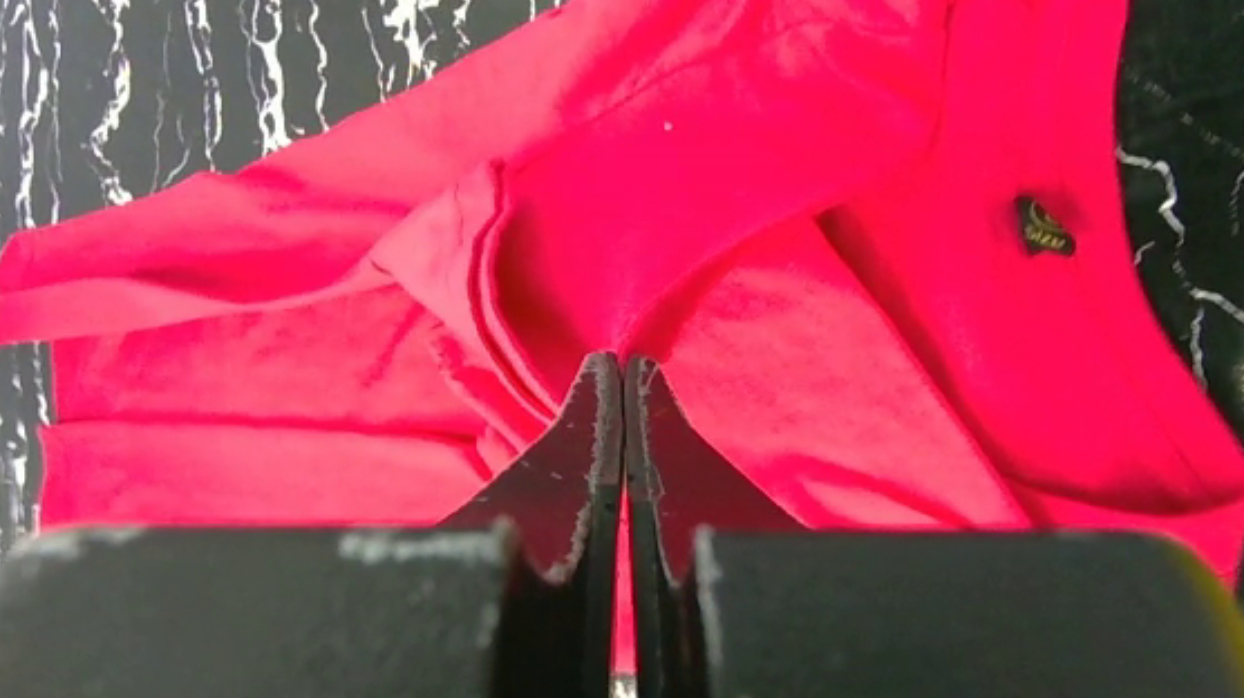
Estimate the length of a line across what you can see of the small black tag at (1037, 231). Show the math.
Actual span ≈ 1.6 cm
Edge pixels: (1016, 210), (1060, 254)
Span in pixels = √((1060 - 1016)² + (254 - 210)²) = 62 px
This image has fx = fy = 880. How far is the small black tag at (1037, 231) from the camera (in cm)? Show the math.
Depth = focal length × actual span / span in pixels = 880 × 1.6 / 62 = 22.7 cm
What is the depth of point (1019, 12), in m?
0.235
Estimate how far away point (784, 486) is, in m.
0.282
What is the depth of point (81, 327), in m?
0.487
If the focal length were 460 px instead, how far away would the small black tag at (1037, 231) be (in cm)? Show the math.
Depth = focal length × actual span / span in pixels = 460 × 1.6 / 62 = 11.9 cm
